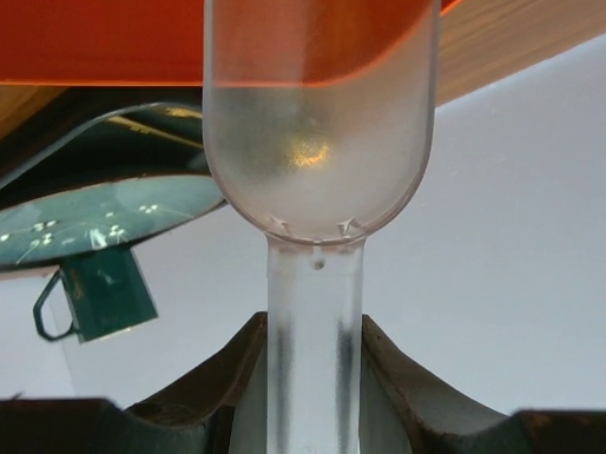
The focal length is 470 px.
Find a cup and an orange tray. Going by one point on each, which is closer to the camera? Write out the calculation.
Cup: at (107, 293), depth ≈ 46.8 cm
Orange tray: at (54, 25), depth ≈ 10.4 cm
Compare the depths: 10.4 < 46.8
Answer: orange tray
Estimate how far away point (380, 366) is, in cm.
9.4
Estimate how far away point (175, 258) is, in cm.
62.6
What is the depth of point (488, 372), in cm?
46.7
